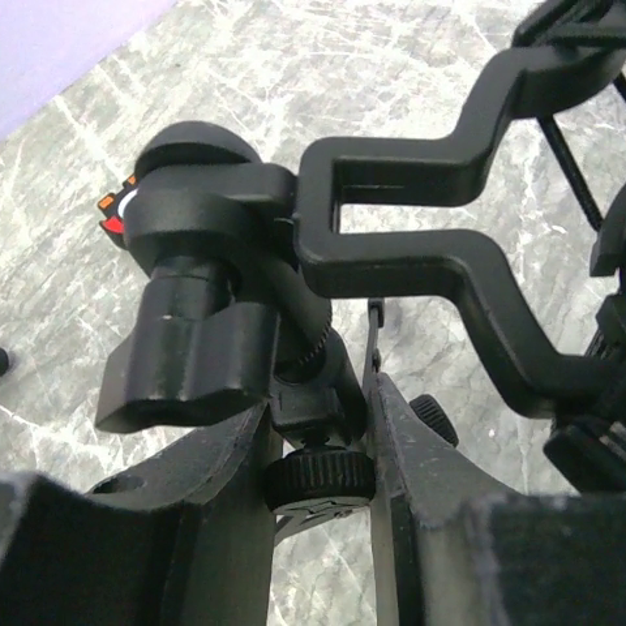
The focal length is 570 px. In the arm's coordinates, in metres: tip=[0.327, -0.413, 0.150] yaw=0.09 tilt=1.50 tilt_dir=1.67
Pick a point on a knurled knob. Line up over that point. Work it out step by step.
Knurled knob: at (320, 476)
Where the gripper would land: (386, 518)
Gap right in the image ≈ 0.006 m, ignoring height (the point only appears left of the landing spot because of the viewpoint)
Gap up in the image ≈ -0.036 m, ignoring height (the point only appears above the landing spot because of the viewpoint)
Image right, in the arm's axes = (cos(yaw), sin(yaw)) = (cos(0.09), sin(0.09)) = (0.996, 0.090)
Image up, in the arm's axes = (-sin(yaw), cos(yaw)) = (-0.090, 0.996)
Move = gap right * image right + gap up * image up = 0.006 * (0.996, 0.090) + (-0.036) * (-0.090, 0.996) = (0.009, -0.035) m
Goal = tip + move = (0.327, -0.413) + (0.009, -0.035) = (0.336, -0.448) m
Length of the move = sqrt(0.009^2 + (-0.035)^2) = 0.036 m
Lined up before the move (within 0.02 m)? 0.036 >= 0.02, so no
